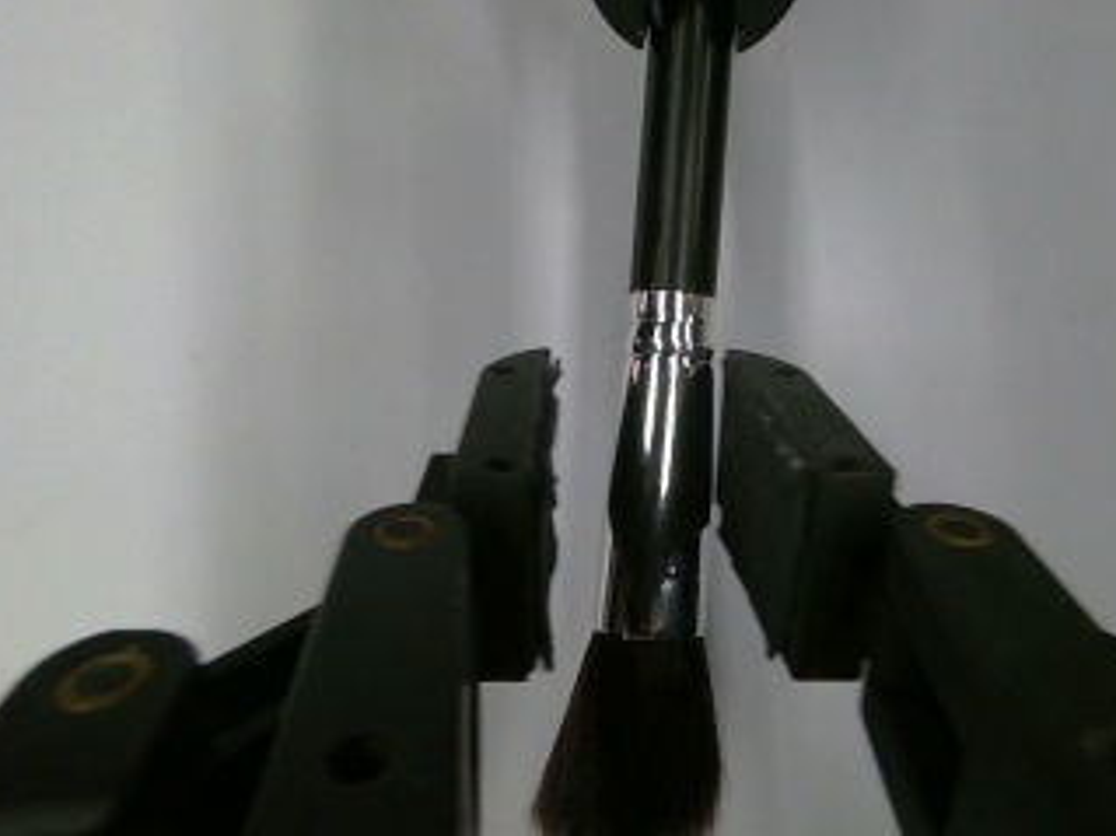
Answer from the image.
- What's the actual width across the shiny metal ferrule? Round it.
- 1 centimeter
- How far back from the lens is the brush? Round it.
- 9 centimeters
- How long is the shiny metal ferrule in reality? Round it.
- 4 centimeters
